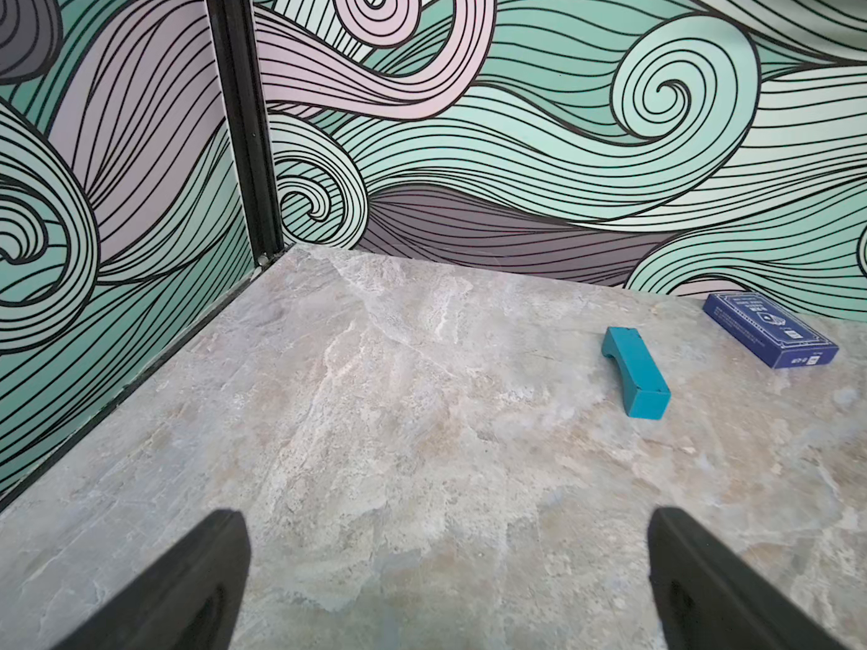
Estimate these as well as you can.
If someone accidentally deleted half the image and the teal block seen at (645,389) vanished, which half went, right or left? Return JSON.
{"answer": "right"}
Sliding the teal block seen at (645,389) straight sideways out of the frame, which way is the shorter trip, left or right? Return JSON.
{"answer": "right"}
